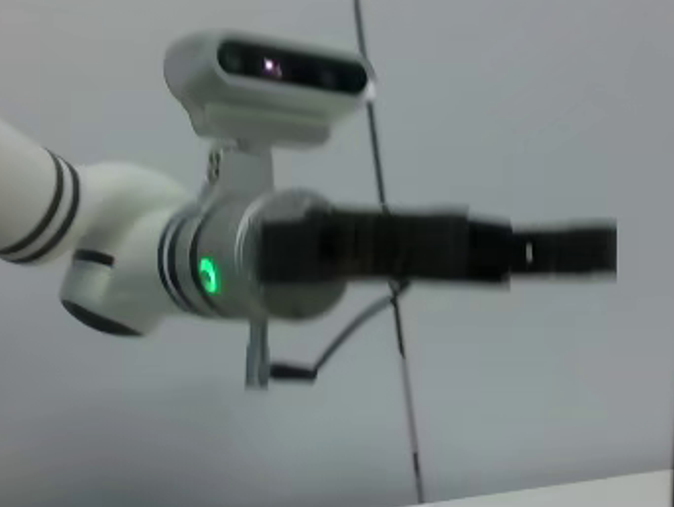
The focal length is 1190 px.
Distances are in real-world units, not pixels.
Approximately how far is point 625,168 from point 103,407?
0.396m

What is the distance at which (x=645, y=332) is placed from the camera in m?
0.842

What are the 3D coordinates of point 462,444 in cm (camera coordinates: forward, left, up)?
(84.4, -8.9, -13.6)

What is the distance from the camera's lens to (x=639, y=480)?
813 mm

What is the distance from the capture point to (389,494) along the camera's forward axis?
0.844m

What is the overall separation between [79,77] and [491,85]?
0.278m

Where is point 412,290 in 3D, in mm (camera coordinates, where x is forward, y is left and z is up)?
(832, -53, -26)

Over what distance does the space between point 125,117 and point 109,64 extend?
0.120 feet

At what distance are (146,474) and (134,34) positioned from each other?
0.983 ft

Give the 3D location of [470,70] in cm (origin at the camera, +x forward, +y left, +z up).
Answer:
(81.4, -9.1, 12.6)

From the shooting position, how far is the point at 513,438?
0.846m

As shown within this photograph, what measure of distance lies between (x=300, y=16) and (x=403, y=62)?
0.076m

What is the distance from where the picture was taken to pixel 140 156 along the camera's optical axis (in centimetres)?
81.1

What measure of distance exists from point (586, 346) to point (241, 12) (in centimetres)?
33.3

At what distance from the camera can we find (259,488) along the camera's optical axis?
0.836 meters

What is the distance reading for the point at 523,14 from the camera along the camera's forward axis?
81.0cm

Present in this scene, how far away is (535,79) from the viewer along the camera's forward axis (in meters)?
0.817

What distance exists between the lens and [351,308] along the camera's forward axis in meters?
0.830
